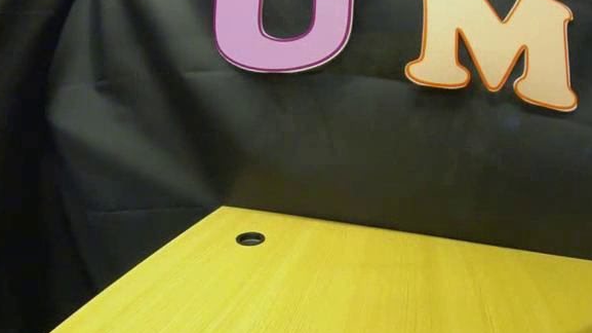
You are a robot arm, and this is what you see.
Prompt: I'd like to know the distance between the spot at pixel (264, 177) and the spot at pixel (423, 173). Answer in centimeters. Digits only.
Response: 33.3

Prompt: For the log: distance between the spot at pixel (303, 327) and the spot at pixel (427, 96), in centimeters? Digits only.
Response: 49.2

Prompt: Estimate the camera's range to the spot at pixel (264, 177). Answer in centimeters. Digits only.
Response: 71.5

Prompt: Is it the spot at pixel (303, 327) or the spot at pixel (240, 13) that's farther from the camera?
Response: spot at pixel (240, 13)

